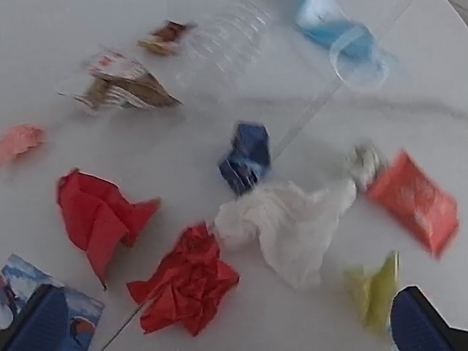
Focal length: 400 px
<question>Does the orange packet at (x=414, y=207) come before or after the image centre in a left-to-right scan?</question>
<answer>After</answer>
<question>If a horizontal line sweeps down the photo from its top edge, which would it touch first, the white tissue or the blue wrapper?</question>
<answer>The blue wrapper</answer>
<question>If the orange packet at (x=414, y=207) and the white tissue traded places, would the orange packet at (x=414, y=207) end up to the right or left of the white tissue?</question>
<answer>Left</answer>
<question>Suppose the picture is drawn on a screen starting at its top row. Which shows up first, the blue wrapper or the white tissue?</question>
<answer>The blue wrapper</answer>
